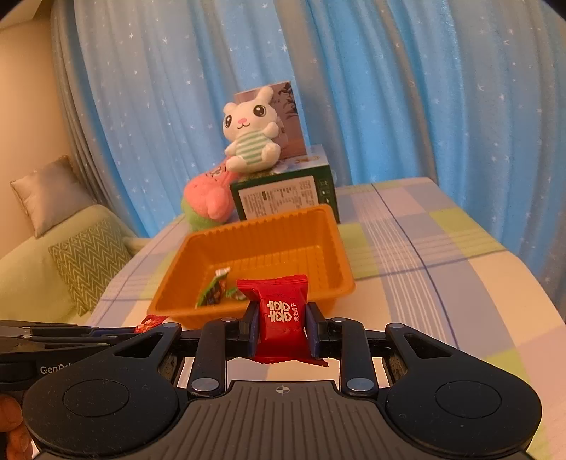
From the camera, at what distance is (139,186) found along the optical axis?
1221mm

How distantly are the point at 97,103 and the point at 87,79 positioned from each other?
0.706 ft

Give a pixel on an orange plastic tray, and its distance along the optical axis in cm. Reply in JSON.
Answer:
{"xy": [340, 248], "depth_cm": 34.2}

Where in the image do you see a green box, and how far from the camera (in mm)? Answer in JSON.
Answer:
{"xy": [283, 198], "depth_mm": 515}

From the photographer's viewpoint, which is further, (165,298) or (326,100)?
(326,100)

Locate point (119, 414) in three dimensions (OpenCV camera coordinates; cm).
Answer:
(-3.5, 3.7, 4.0)

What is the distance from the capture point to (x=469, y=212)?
71.5cm

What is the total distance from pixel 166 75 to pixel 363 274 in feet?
3.135

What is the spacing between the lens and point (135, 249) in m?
1.243

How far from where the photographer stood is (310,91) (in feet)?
2.057

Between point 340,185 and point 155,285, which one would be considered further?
point 340,185

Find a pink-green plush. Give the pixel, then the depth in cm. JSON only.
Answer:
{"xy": [207, 202], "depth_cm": 58.8}

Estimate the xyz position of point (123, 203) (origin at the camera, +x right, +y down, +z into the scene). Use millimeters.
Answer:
(-904, -235, 1306)

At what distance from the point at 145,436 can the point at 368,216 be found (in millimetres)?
544

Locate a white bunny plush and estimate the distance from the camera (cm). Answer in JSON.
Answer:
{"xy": [253, 136], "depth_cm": 49.7}

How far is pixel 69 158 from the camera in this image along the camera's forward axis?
122.1 cm

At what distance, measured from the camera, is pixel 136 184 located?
4.008 feet

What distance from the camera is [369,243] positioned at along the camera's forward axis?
0.445 metres

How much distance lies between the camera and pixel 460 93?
538 mm

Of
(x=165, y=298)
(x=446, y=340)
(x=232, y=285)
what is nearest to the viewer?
(x=446, y=340)

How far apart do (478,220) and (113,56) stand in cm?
166.5

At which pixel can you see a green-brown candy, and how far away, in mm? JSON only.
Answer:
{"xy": [212, 292], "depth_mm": 392}
